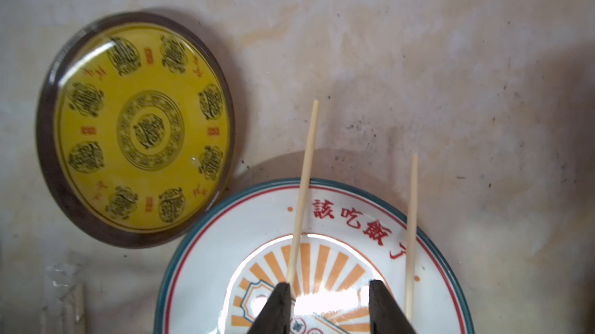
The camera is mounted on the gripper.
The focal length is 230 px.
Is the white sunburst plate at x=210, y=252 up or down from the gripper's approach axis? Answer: Down.
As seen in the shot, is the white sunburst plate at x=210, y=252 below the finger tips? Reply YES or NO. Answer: NO.
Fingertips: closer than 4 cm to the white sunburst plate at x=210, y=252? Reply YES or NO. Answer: NO.
